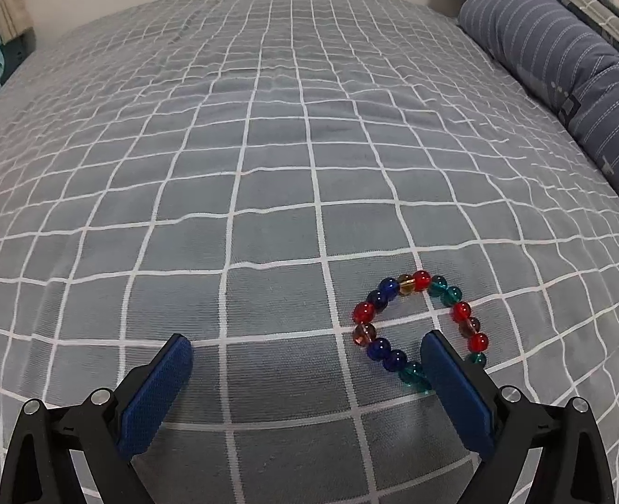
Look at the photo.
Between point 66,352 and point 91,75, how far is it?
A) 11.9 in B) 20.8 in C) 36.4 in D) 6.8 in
B)
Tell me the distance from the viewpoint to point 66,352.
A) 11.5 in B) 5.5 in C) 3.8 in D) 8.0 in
C)
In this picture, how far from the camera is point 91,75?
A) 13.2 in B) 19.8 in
A)
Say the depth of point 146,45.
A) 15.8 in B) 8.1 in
A)
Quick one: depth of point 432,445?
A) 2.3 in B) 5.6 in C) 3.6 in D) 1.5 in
C)
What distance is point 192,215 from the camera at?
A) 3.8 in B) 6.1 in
B)
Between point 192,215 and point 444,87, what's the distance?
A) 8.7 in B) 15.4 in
B)
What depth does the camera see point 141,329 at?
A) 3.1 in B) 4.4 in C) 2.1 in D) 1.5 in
B)
